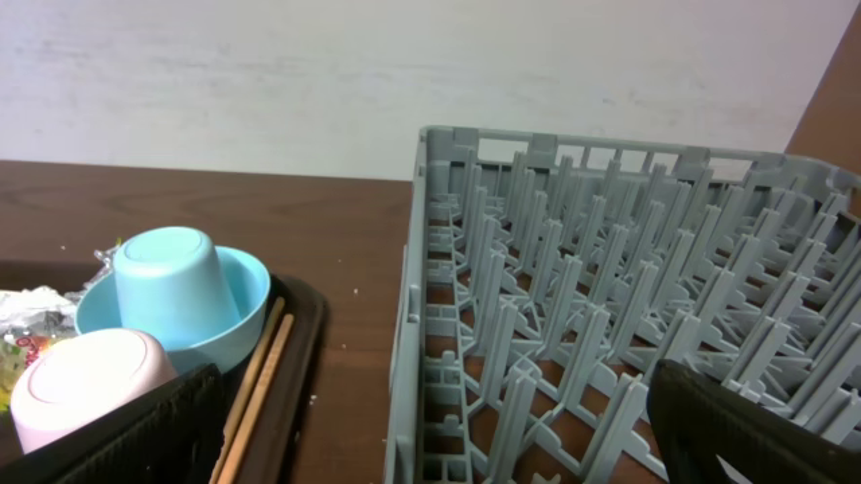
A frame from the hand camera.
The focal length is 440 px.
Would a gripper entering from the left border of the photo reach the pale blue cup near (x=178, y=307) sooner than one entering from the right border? yes
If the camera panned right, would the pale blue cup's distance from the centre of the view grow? yes
